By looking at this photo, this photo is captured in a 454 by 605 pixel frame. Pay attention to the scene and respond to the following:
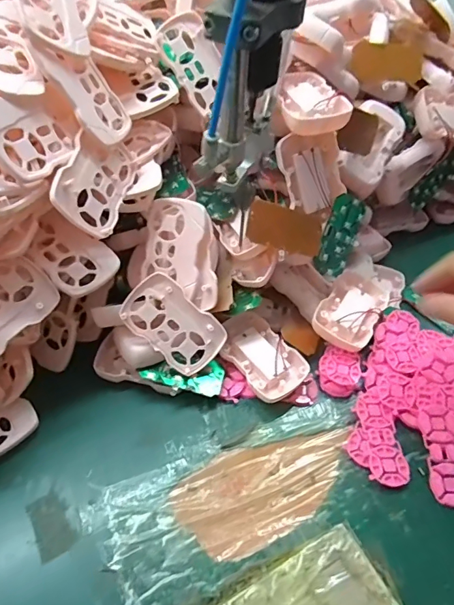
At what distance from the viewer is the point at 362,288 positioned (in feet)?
1.415

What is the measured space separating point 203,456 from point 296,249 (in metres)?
0.193

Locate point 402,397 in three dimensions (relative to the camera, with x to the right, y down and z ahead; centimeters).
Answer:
(15.1, 8.1, 36.4)

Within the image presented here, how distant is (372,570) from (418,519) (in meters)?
0.064

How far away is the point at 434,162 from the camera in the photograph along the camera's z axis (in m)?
0.485

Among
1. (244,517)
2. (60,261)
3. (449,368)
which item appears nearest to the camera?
(244,517)

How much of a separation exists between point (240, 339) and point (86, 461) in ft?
0.543

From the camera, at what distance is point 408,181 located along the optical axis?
0.485m

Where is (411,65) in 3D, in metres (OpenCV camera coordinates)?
(0.199, -0.255, 0.456)

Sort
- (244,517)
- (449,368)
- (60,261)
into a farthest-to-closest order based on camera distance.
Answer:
1. (449,368)
2. (60,261)
3. (244,517)

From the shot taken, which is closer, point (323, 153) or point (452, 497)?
point (452, 497)

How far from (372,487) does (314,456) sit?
4.8cm

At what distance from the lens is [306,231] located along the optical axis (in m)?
0.385

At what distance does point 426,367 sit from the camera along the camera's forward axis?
0.382 metres

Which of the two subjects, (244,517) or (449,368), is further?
(449,368)

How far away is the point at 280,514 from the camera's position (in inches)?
12.38

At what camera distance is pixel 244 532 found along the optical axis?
11.99 inches

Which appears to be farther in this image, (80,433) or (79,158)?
(80,433)

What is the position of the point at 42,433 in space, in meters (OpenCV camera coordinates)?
(-0.153, 0.108, 0.351)

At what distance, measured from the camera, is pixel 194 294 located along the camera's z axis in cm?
36.5

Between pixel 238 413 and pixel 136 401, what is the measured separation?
9.0 centimetres

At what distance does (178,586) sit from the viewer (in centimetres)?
28.0

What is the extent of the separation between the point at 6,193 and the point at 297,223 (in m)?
0.232
